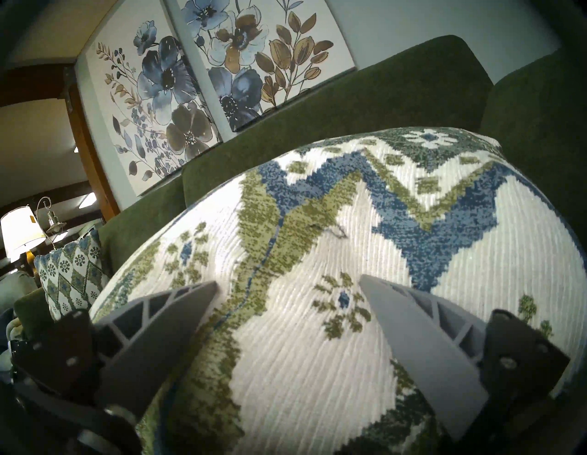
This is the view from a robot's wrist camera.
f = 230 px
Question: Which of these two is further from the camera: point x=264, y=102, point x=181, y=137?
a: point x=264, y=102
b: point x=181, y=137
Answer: b

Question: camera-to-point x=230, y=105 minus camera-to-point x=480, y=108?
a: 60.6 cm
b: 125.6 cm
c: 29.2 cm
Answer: a

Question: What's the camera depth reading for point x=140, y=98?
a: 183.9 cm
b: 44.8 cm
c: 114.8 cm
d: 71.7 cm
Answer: c

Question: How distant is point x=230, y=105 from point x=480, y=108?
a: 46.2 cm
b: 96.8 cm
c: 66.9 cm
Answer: b

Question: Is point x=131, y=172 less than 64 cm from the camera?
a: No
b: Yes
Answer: a

